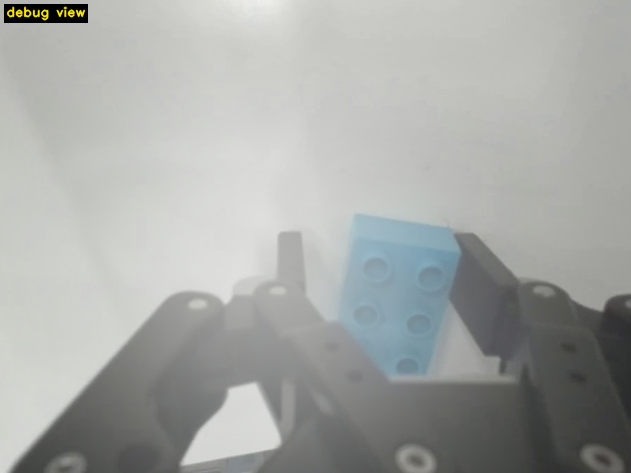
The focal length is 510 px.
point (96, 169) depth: 171 mm
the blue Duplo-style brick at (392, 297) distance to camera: 158 mm
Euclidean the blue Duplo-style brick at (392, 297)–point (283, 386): 62 mm
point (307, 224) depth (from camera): 174 mm
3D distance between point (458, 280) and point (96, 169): 125 mm
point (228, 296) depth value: 187 mm
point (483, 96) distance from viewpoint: 154 mm
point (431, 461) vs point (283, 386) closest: Point (431, 461)
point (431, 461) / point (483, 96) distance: 116 mm
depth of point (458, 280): 162 mm
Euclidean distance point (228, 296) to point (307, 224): 41 mm
